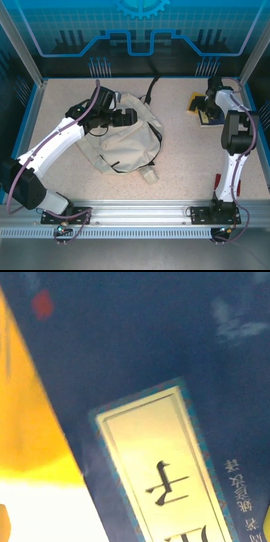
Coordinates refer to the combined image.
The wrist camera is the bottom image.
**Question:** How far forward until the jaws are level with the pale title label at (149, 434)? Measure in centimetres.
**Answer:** about 0.8 centimetres

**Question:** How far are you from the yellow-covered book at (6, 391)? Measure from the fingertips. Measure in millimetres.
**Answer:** about 72 millimetres

